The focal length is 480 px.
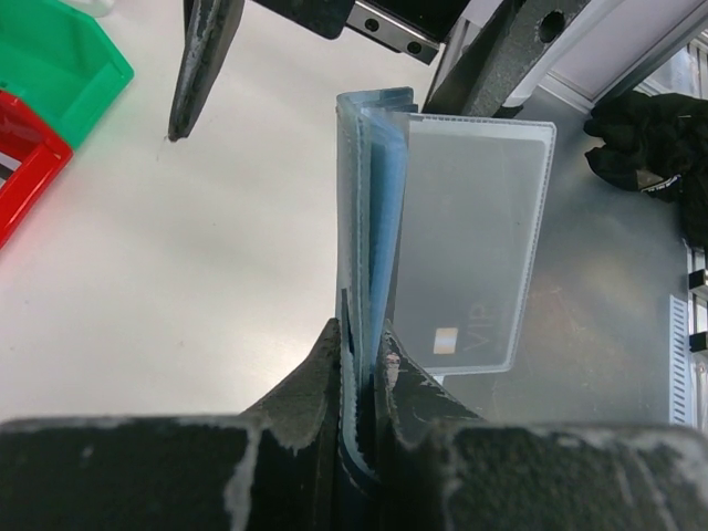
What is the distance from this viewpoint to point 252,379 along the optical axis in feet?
1.57

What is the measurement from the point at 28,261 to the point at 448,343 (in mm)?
436

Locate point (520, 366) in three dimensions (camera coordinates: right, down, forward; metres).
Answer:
(0.207, 0.126, 0.587)

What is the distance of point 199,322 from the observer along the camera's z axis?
48.1 cm

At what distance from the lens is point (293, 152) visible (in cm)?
59.6

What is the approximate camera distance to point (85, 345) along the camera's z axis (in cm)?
43.9

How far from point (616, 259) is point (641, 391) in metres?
0.20

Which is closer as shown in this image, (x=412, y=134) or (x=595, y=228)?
(x=412, y=134)

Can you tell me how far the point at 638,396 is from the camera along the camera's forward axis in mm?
635

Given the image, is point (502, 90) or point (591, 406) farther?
point (591, 406)

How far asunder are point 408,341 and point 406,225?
0.147 ft

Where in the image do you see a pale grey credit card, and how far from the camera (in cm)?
[465,250], 16.4 cm

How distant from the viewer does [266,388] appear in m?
0.48

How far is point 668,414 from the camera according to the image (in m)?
0.64

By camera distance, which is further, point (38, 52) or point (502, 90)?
point (38, 52)

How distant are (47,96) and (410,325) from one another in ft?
1.74

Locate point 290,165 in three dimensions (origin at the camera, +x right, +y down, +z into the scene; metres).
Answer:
(-0.077, -0.122, 0.587)

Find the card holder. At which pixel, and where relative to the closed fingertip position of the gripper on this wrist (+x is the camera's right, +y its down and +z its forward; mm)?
(367,210), offset (1, -30, -56)

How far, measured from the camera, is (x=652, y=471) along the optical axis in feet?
0.10
